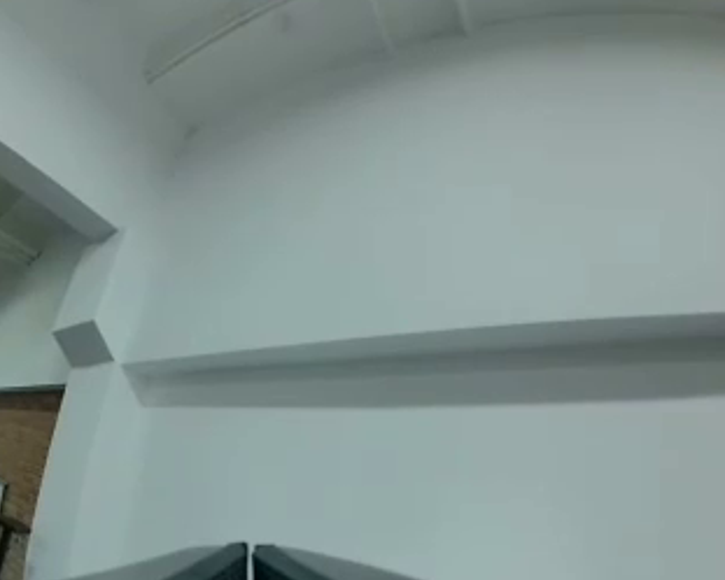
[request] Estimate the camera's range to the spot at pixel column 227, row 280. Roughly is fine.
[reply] 124 cm
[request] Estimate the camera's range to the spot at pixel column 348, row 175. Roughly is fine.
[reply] 134 cm
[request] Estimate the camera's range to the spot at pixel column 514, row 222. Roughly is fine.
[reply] 103 cm
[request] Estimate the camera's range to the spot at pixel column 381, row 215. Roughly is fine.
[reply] 118 cm
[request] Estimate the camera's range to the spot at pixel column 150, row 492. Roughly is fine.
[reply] 99 cm
